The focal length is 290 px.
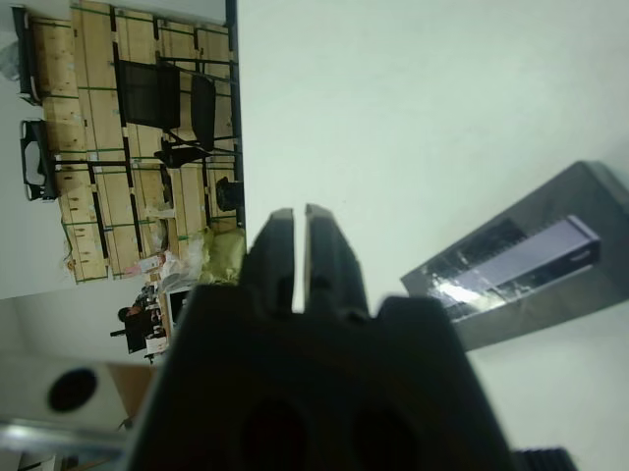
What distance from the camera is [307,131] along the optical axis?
0.317 m

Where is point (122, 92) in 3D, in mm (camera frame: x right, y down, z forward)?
(-1185, -979, 1958)

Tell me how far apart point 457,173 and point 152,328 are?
4.035 m

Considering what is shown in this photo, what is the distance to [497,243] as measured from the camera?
14.0 cm

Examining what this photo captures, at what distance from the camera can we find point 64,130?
2286mm

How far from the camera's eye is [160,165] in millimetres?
2665

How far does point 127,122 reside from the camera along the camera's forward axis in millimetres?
2046

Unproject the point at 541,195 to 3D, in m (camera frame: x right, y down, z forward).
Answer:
(0.103, -0.017, 0.122)

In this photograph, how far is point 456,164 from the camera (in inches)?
7.03

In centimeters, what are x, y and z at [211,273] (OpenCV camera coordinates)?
(-66.4, 28.5, 225.9)

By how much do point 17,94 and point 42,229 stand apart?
1.131 metres

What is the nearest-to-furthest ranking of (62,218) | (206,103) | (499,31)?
1. (499,31)
2. (206,103)
3. (62,218)

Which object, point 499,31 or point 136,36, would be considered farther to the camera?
point 136,36

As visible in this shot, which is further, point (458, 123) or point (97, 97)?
point (97, 97)

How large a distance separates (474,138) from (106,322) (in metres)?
4.559

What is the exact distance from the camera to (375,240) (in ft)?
0.813

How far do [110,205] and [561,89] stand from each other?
2.984 meters

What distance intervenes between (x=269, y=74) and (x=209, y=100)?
176.6cm

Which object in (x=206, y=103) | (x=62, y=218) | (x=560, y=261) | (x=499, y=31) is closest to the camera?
(x=560, y=261)

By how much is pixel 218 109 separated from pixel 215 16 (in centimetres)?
67.8

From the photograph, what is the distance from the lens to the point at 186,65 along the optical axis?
2.282m

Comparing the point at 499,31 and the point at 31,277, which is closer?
the point at 499,31

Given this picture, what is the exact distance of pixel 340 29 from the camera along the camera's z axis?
252 millimetres
